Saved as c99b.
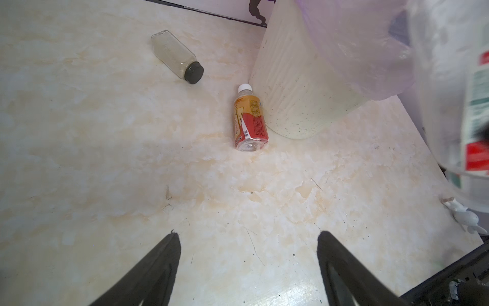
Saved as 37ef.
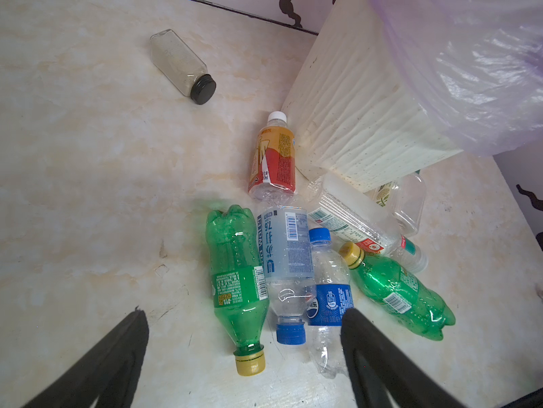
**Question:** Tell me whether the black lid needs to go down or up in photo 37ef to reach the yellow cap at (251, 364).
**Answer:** down

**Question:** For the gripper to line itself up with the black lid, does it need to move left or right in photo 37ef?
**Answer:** left

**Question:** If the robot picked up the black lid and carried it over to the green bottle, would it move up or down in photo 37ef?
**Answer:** down

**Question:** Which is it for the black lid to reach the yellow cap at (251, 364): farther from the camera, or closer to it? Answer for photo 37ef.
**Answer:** closer

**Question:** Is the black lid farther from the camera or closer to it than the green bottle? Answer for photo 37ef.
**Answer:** farther

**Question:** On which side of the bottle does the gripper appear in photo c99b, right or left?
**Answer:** right

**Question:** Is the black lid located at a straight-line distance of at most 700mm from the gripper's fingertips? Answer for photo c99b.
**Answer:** yes

